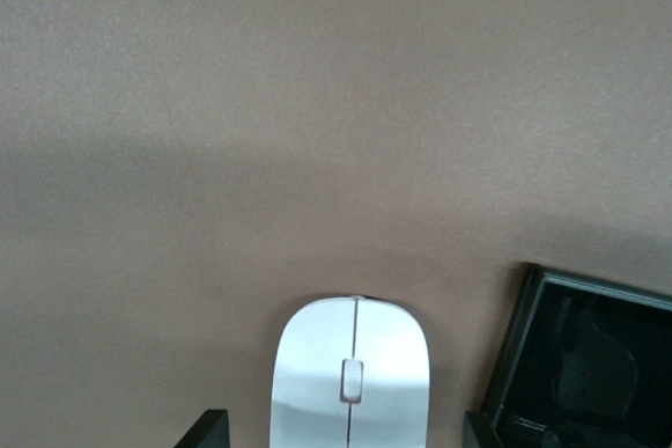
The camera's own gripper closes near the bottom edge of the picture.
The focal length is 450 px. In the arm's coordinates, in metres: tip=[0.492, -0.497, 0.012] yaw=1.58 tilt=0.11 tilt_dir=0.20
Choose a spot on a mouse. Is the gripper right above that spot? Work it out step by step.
Mouse: at (349, 418)
Where the gripper would land: (345, 442)
Error right in the picture: about 0.002 m
Error up in the picture: about 0.014 m
Picture right, in the arm's axes = (cos(yaw), sin(yaw)) = (cos(1.58), sin(1.58)) = (-0.009, 1.000)
Picture up, in the arm's axes = (-sin(yaw), cos(yaw)) = (-1.000, -0.009)
Move = error right * picture right + error up * picture up = 0.002 * (-0.009, 1.000) + 0.014 * (-1.000, -0.009) = (-0.014, 0.002) m
Target = tip + move = (0.492, -0.497) + (-0.014, 0.002) = (0.478, -0.495) m
Distance to move = sqrt((-0.014)^2 + 0.002^2) = 0.014 m
Lined up (within 0.02 m)? 0.014 < 0.02, so yes
